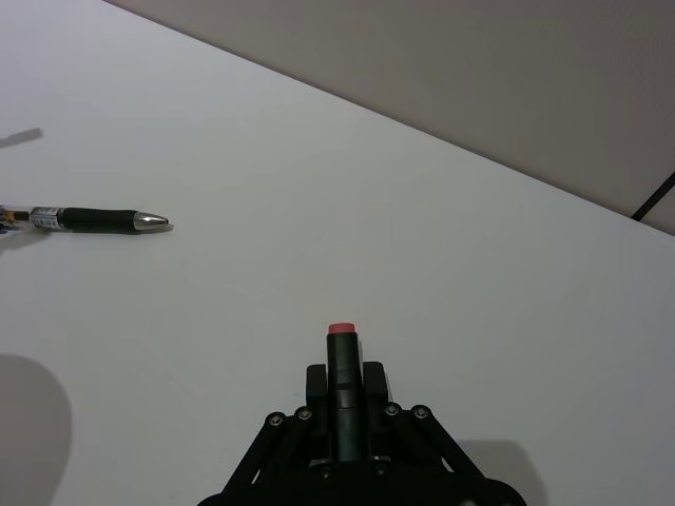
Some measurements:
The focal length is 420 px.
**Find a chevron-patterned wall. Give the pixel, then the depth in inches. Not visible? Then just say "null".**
null

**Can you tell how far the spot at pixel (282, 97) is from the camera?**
11.3 in

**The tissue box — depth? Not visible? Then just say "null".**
null

